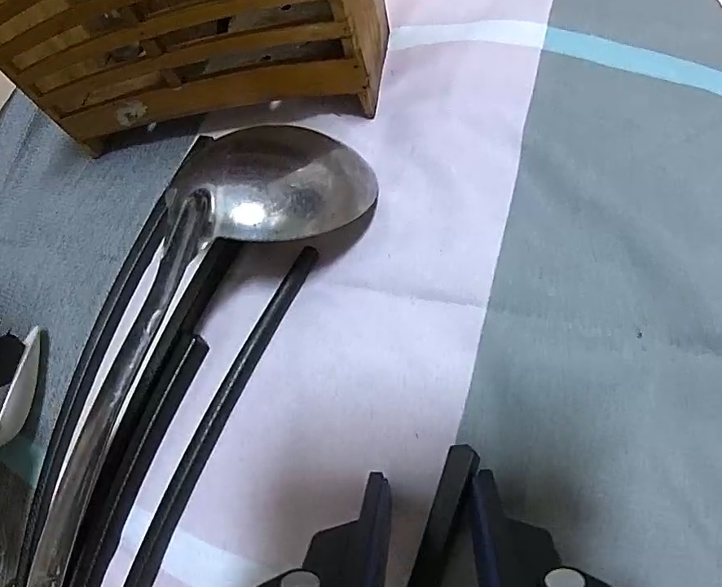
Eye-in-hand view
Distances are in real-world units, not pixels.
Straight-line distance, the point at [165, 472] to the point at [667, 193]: 18.2 cm.
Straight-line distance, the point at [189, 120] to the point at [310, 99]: 5.7 cm.
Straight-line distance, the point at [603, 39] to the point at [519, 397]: 14.7 cm.
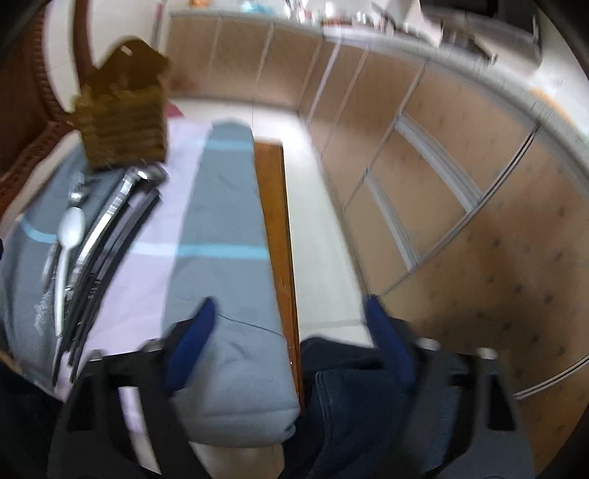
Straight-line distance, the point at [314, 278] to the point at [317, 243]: 15.6 cm.
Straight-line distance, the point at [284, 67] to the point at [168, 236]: 178.0 cm.
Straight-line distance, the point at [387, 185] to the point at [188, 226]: 63.2 cm.
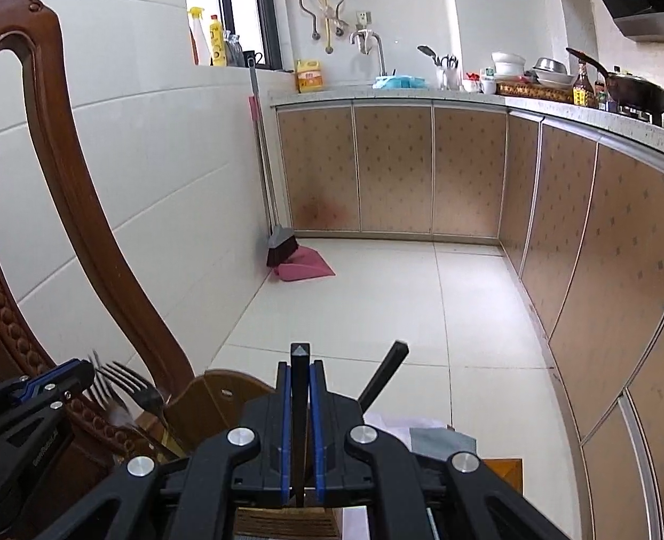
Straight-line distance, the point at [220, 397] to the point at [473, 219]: 170.9 cm.
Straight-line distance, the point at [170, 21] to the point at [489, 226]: 171.9 cm.
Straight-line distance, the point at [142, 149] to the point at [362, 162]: 114.8 cm.
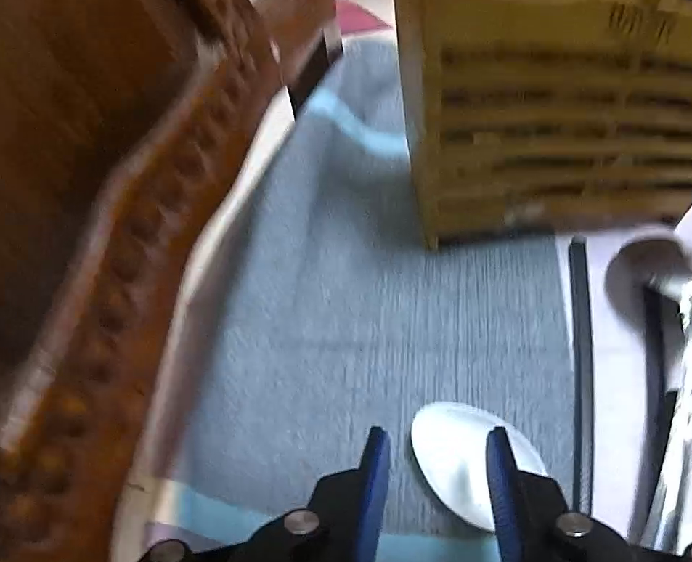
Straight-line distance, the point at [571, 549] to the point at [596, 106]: 13.7 cm.
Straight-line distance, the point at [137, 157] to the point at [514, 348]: 15.9 cm.
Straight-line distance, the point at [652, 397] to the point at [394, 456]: 11.1 cm.
